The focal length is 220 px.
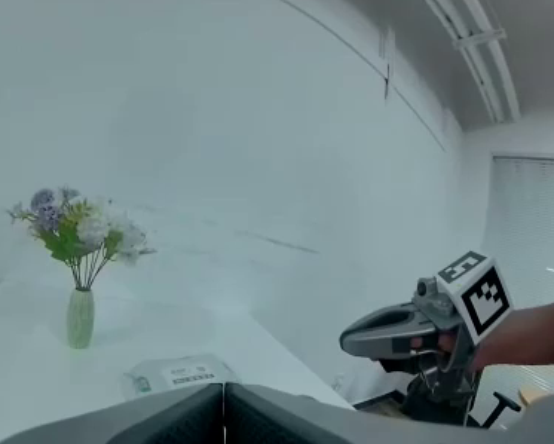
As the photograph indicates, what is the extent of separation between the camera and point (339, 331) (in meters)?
1.244

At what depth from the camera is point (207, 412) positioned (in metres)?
0.069

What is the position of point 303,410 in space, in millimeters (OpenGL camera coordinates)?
(13, -67, -65)

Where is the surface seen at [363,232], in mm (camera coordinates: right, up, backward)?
(480, -46, -1269)

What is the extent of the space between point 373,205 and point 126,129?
1.240m

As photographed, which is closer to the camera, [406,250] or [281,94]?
[281,94]

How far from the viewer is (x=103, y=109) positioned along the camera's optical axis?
23.27 inches

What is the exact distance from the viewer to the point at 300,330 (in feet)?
3.498

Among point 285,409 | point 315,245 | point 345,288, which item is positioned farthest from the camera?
point 345,288

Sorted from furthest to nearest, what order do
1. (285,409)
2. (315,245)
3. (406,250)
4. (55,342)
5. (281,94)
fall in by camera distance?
1. (406,250)
2. (315,245)
3. (281,94)
4. (55,342)
5. (285,409)

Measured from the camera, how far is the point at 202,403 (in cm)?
6.8

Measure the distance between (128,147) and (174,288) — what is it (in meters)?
0.514

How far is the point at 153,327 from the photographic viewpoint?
1.679 feet

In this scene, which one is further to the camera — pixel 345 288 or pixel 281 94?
pixel 345 288

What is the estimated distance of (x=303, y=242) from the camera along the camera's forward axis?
1.035m

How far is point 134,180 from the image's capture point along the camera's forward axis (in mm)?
648

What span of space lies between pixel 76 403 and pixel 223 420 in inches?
13.29

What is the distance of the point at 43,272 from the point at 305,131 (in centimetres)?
115.1

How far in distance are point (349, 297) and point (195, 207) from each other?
99.3cm

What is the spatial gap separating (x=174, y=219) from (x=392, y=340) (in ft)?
2.322

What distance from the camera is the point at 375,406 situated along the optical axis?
171.3 cm

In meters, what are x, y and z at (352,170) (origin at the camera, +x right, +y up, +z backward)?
(0.390, 0.273, -1.197)
